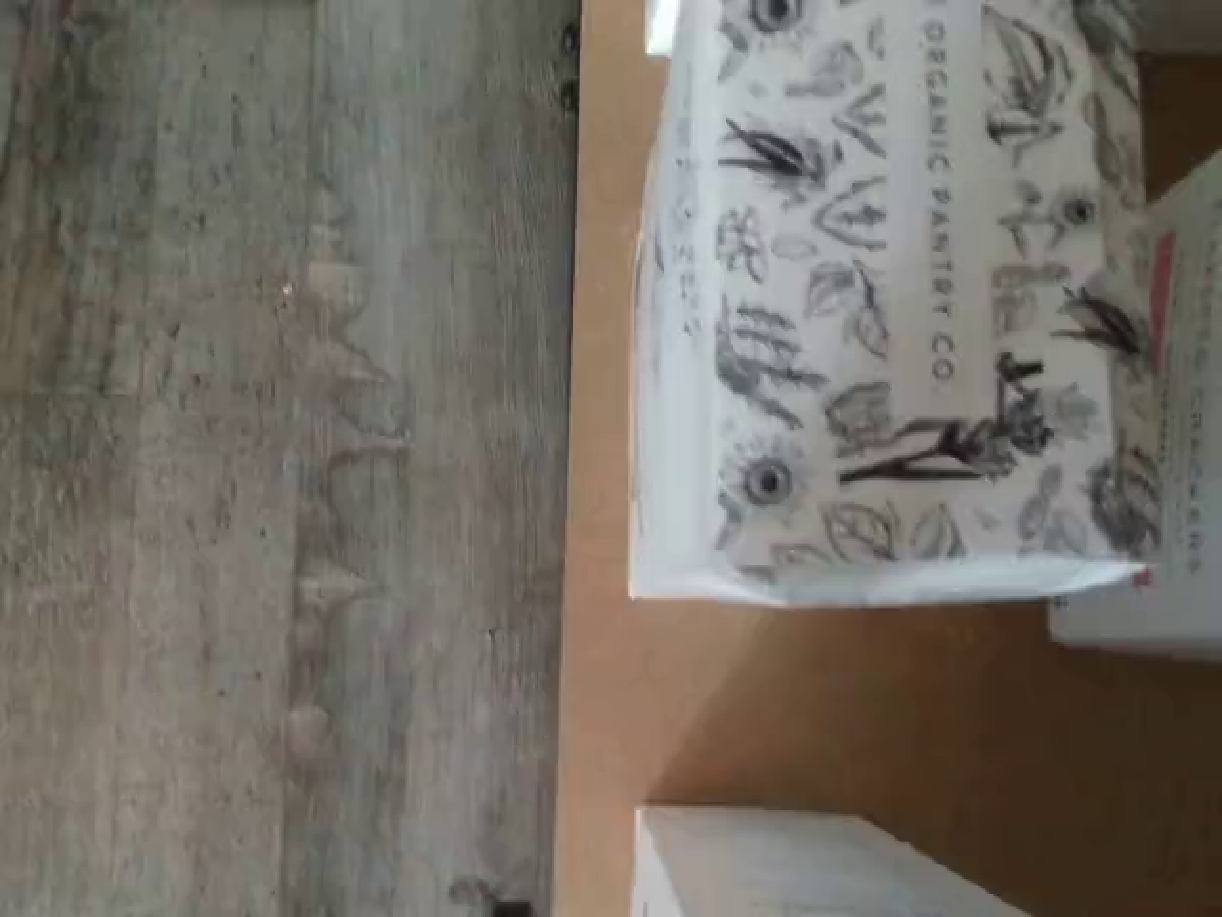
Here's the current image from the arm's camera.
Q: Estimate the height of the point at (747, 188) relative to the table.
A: approx. 7.2 inches
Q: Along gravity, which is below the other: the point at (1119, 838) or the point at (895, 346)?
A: the point at (1119, 838)
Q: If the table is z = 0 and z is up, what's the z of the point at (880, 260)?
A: approx. 7.3 inches
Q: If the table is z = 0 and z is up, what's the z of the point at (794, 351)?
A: approx. 7.2 inches
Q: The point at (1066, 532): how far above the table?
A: approx. 7.4 inches
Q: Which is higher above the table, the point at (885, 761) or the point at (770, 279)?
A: the point at (770, 279)
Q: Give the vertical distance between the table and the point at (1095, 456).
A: approx. 7.4 inches
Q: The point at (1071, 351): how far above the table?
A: approx. 7.4 inches
